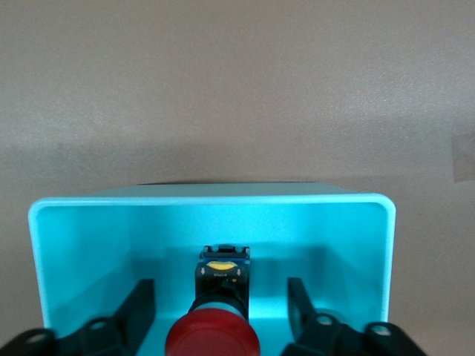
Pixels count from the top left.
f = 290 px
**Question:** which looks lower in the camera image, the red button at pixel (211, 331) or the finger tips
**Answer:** the red button at pixel (211, 331)

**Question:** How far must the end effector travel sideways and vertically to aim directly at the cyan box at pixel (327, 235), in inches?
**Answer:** 2.6 right, then 1.1 up

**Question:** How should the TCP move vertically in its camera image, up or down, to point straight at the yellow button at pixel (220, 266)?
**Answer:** up

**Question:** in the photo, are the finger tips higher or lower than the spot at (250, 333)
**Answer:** higher

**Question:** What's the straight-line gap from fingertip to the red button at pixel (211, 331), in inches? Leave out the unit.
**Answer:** 2.4

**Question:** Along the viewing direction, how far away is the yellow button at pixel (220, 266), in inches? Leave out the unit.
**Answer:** 5.6

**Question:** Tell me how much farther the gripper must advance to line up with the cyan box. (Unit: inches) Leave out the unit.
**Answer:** 0.7

